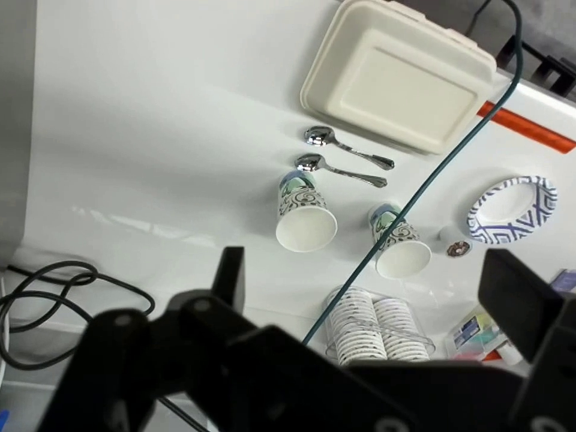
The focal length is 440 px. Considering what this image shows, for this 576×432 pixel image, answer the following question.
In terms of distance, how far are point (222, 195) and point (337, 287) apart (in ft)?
1.069

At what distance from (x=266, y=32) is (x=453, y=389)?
524 mm

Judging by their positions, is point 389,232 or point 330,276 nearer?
point 389,232

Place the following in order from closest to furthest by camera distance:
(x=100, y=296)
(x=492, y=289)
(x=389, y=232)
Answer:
(x=492, y=289), (x=389, y=232), (x=100, y=296)

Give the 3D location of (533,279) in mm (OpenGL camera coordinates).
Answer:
(73, -19, -132)

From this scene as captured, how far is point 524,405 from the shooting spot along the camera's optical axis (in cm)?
7.4

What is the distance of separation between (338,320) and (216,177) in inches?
14.78

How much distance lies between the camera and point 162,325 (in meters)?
0.114

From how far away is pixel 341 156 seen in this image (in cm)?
67.3

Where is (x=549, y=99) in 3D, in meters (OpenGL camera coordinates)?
(0.375, 0.167, -0.640)

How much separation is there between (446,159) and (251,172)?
0.286 m

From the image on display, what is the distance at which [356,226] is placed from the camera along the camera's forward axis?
0.775 meters

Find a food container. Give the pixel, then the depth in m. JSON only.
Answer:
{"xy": [401, 90], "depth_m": 0.541}

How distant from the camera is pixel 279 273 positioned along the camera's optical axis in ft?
2.751

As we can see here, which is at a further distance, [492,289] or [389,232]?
[389,232]

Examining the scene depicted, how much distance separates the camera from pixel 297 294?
2.916 ft

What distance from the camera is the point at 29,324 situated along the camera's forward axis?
67.7 centimetres

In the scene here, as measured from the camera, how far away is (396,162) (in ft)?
2.269
